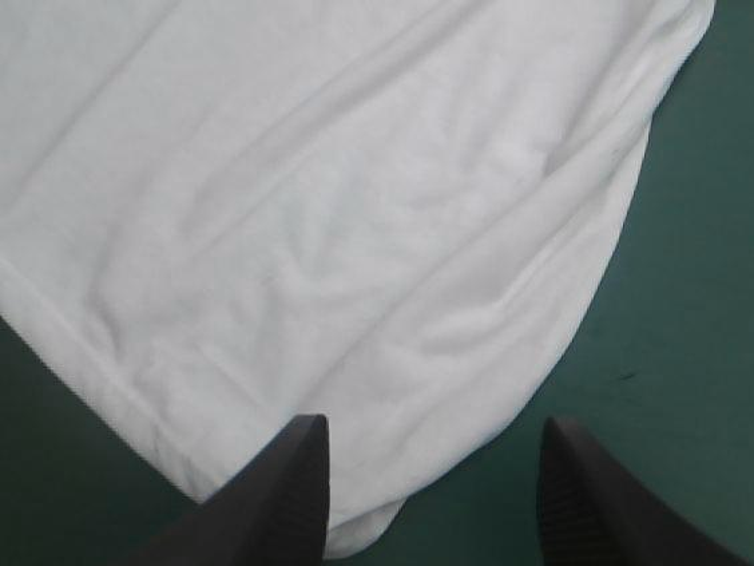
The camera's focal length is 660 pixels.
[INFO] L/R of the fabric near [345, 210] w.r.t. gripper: left
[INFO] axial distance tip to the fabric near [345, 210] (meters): 0.195
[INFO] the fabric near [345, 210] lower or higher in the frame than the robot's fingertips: higher
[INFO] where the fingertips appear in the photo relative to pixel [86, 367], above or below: below
